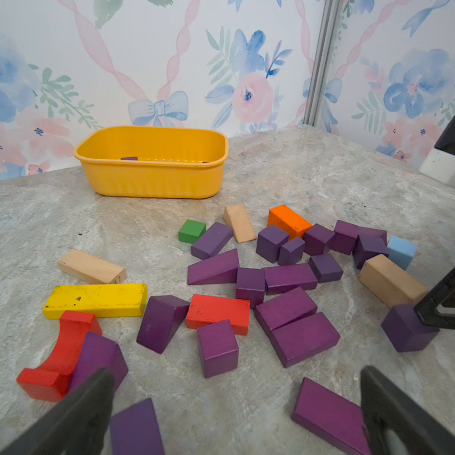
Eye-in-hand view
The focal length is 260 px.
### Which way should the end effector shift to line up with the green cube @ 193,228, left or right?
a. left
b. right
a

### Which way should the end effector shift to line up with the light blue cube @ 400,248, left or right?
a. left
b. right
b

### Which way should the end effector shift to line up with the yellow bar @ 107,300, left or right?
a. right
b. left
b

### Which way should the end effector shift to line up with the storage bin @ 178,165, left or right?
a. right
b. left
b

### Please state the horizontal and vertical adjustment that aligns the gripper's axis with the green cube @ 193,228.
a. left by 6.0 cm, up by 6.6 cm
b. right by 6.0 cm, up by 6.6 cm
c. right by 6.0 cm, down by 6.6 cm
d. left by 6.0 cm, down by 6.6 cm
d

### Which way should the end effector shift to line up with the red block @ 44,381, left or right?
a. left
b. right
a

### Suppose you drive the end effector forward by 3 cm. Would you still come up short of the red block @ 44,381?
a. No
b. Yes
b

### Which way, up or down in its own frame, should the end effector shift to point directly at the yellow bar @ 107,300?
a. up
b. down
b

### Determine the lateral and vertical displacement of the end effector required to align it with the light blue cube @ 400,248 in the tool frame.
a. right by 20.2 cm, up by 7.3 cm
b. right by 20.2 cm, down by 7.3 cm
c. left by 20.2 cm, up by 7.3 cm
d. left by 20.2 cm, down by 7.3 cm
b

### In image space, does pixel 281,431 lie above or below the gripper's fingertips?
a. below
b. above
a

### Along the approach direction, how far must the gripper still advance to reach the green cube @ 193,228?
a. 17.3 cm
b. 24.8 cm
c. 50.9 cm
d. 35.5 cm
b

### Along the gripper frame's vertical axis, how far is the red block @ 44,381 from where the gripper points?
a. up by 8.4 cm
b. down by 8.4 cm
b

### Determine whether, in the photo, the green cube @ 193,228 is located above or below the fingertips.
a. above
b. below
a

